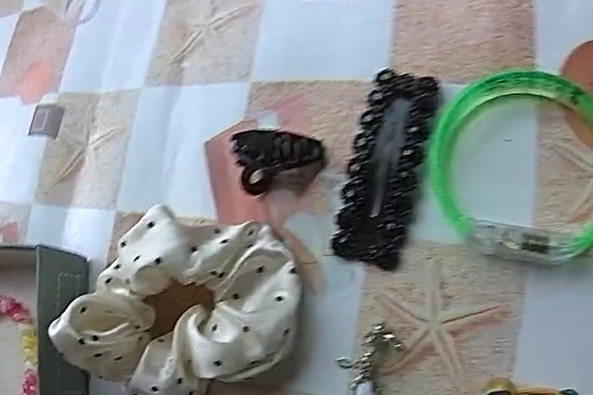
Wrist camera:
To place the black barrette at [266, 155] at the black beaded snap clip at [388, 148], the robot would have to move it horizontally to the right in the image.
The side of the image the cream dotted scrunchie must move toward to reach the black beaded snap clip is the right.
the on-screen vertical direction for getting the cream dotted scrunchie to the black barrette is up
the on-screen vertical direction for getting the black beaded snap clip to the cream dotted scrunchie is down
